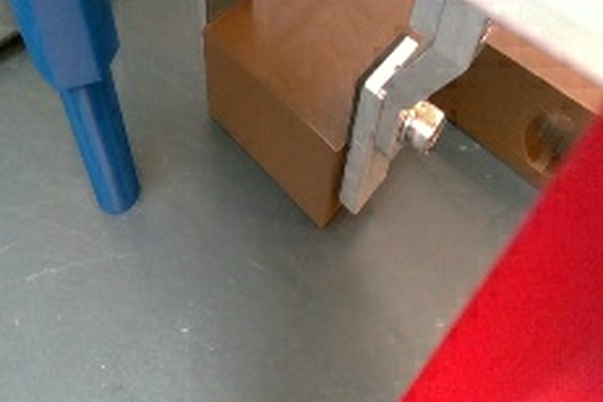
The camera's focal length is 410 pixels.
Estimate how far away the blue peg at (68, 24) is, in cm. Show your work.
Actual size ≈ 2.2 cm
Opposite edges: (24, 42), (111, 8)
Size in the image = √((111 − 24)² + (42 − 8)²) = 93 px
Depth = focal length × actual size ÷ size in the image = 410 × 2.2 ÷ 93 = 9.7 cm
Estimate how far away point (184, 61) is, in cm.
18.1
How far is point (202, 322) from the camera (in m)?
0.123
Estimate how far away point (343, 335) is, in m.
0.123
